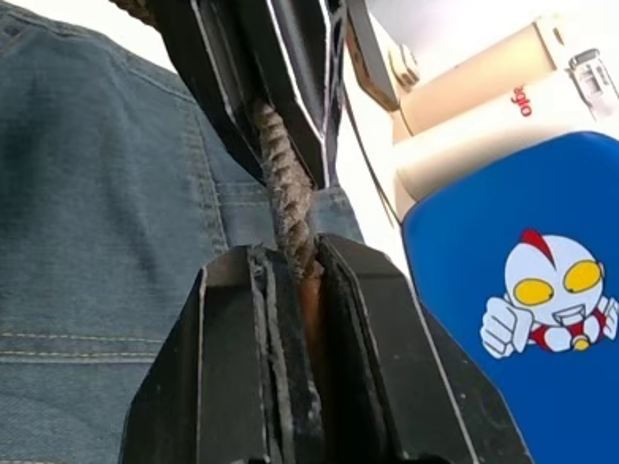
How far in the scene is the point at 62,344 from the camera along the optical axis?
0.220m

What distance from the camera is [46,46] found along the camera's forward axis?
252 mm

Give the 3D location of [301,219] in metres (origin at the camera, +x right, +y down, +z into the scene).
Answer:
(-0.001, -0.002, 0.095)

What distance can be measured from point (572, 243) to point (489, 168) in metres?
0.095

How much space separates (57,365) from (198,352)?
17.4 centimetres

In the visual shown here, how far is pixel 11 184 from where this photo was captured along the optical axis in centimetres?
21.9

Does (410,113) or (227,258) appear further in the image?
(410,113)

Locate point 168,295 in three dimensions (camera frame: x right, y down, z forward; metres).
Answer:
(-0.062, 0.028, 0.273)

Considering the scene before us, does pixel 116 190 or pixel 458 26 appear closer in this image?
pixel 116 190

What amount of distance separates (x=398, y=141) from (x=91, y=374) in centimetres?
51.7

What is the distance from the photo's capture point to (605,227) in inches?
19.22

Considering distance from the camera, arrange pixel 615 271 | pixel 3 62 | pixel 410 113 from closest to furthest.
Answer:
1. pixel 3 62
2. pixel 615 271
3. pixel 410 113

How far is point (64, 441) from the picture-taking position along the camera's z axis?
207mm

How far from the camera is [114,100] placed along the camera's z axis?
0.281m

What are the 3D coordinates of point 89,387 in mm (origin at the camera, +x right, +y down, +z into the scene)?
(-80, 56, 222)

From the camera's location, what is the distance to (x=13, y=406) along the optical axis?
19.6 centimetres

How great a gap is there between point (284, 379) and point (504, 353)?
0.466m

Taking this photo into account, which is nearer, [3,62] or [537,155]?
[3,62]

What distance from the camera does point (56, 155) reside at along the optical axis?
9.55 inches

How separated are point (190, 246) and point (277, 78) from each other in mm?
196

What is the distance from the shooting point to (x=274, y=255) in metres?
0.085

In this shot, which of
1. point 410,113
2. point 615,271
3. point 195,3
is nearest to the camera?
point 195,3

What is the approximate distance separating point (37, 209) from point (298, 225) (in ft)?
0.547
